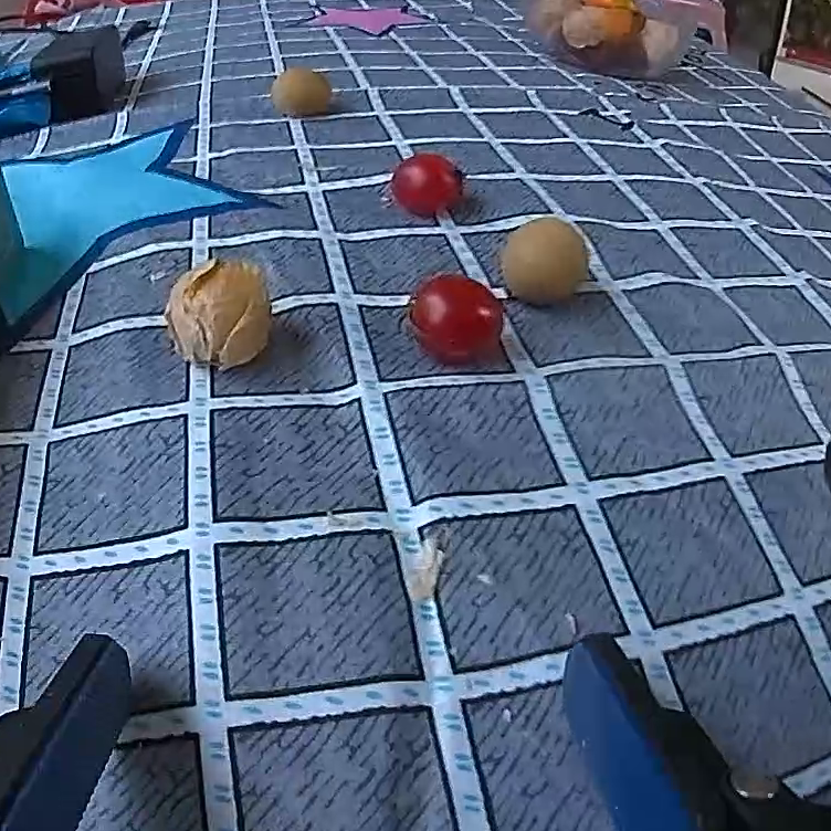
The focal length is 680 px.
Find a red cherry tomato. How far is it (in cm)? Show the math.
Location: (456, 318)
Endpoints: (410, 319), (502, 319)
Size in pixels = 502 - 410 = 92 px
Physical size ≈ 2.4 cm
Depth = focal length × physical size / size in pixels = 680 × 2.4 / 92 = 17.7 cm
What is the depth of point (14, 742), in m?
0.077
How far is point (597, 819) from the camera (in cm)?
10.2
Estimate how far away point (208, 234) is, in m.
0.220
